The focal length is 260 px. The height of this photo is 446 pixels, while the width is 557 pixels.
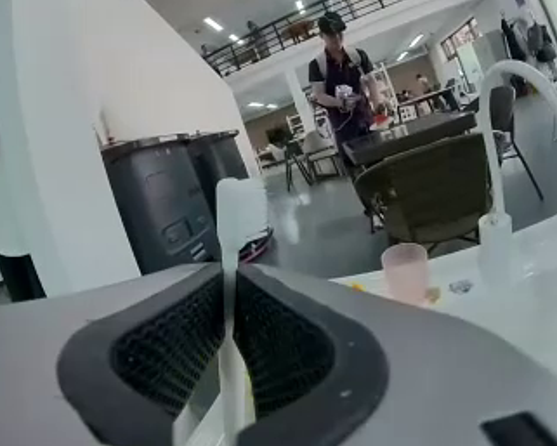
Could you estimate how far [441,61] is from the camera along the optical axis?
5.48 m

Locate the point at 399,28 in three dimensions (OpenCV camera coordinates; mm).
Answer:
(2876, -3963, 4518)

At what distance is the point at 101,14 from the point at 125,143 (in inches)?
67.75

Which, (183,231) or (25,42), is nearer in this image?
(25,42)

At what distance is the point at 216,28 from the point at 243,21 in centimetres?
78.7

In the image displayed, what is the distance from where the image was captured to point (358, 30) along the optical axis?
459.3cm

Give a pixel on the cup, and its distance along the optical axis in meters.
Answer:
(405, 271), 0.457 meters

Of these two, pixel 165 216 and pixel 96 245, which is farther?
pixel 165 216

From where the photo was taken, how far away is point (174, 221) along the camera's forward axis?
4.094 ft

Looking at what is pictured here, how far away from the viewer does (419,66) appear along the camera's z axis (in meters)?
5.70

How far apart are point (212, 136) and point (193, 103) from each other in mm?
1284

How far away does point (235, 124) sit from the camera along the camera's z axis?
4.16 metres

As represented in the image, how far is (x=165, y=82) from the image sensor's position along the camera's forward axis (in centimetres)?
225.6

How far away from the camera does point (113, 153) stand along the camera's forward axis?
100.4 centimetres

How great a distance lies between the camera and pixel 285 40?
208.24 inches

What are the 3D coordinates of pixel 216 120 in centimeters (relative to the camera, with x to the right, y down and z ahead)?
(-85.7, -140.2, 336.5)

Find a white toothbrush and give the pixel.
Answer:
[238,224]

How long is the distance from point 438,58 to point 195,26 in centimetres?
657.3
